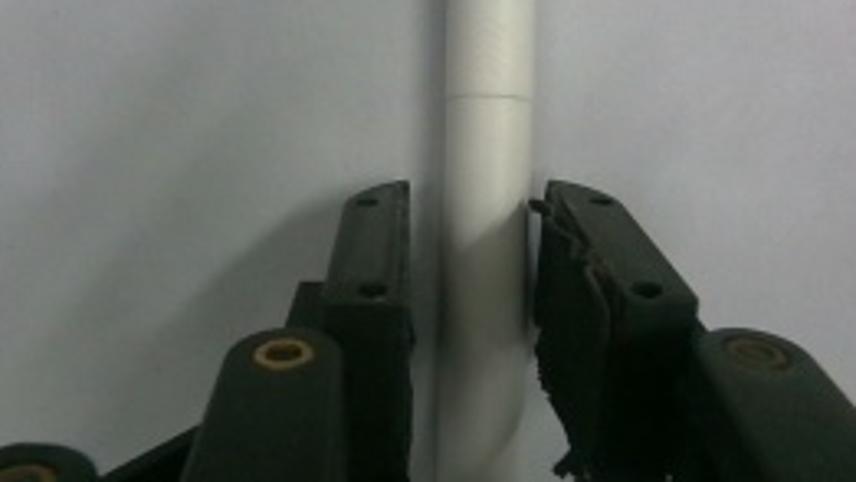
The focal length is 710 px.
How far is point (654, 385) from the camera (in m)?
0.07
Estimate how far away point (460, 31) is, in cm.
10.1
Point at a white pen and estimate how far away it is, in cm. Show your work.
Position in the image: (487, 136)
Endpoints: (441, 253), (526, 255)
Apparent size = sqrt((526 - 441)^2 + (255 - 253)^2) = 85 px
Physical size ≈ 1.1 cm
Distance = focal length * physical size / apparent size = 710 * 1.1 / 85 = 9.2 cm
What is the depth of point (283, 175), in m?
0.11
